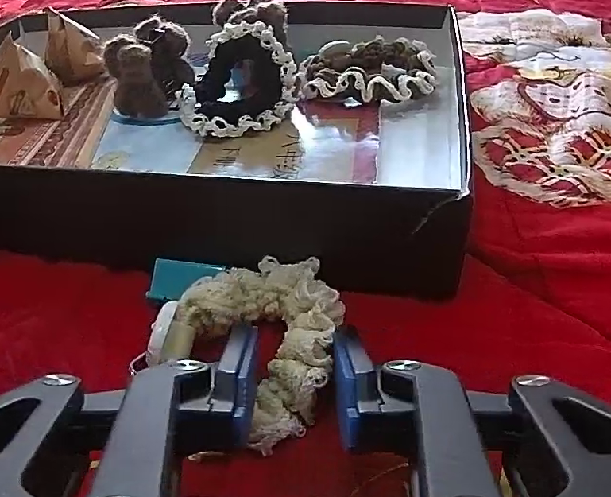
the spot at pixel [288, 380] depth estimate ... 144 millimeters
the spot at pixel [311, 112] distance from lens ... 297 millimeters
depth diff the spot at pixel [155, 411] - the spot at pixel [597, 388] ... -79 millimeters
